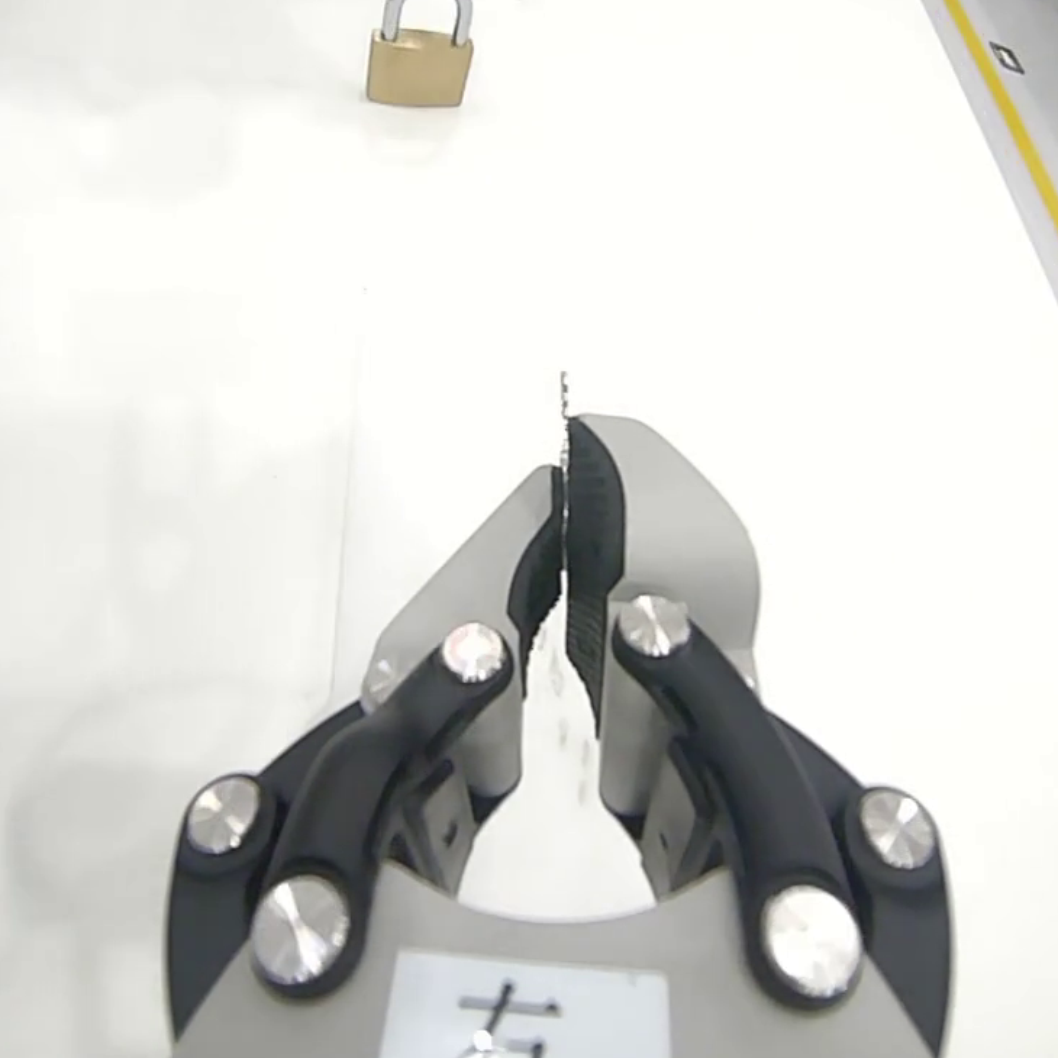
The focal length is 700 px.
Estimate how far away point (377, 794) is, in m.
0.07
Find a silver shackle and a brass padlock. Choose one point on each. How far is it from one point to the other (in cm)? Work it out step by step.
Silver shackle: at (465, 10), depth ≈ 29.7 cm
Brass padlock: at (421, 68), depth ≈ 30.9 cm
Gap in the image plane ≈ 2.9 cm
Depth gap = 30.9 - 29.7 = 1.2 cm
Distance = √(gap in the image plane² + depth gap²) = √(2.9² + 1.2²) = 3.1 cm
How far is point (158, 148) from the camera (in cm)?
28.0
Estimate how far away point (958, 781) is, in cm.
26.7
